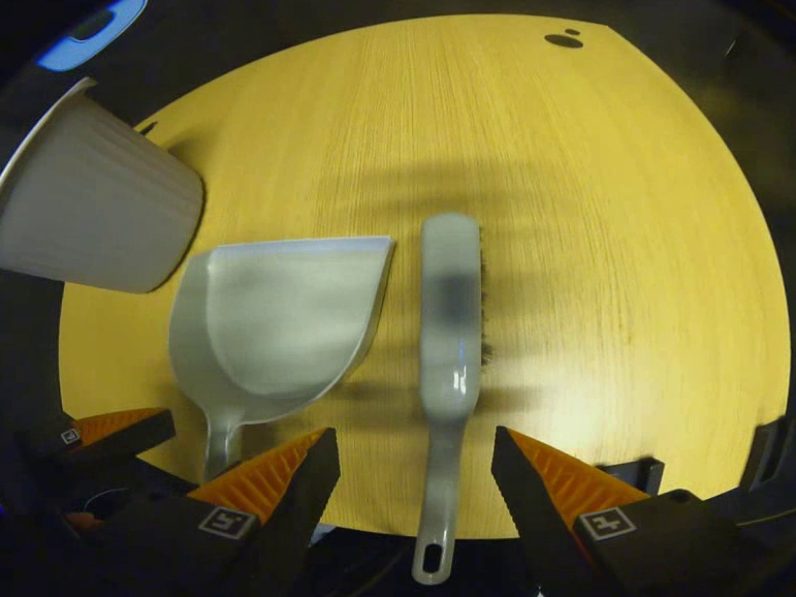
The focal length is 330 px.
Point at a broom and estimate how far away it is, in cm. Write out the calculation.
Location: (451, 318)
Edges: (421, 398), (477, 400)
Size in pixels = √((477 − 421)² + (400 − 398)²) = 56 px
Actual size ≈ 3.3 cm
Depth = focal length × actual size ÷ size in pixels = 330 × 3.3 ÷ 56 = 19.4 cm
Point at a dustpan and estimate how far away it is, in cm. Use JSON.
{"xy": [276, 323], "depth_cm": 25.1}
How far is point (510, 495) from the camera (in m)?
0.111
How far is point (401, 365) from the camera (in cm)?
23.1
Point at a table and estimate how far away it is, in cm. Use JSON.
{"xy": [626, 245], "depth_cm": 21.0}
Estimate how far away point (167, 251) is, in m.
0.257
